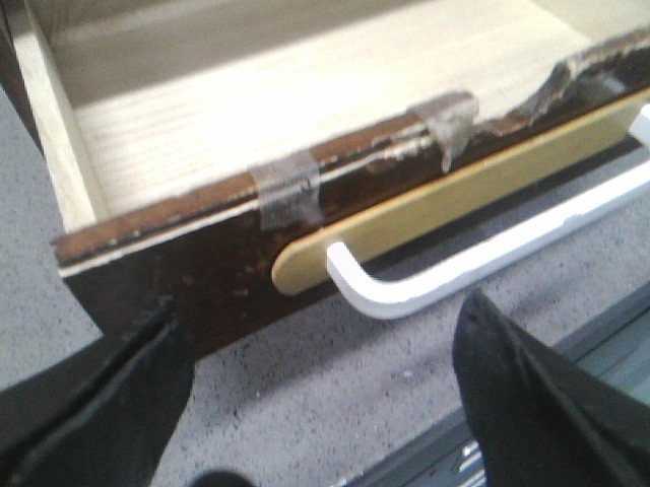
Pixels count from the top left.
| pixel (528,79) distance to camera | 11.2 inches |
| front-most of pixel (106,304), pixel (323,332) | Pixel (106,304) |
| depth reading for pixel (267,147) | 10.1 inches |
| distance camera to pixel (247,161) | 9.8 inches |
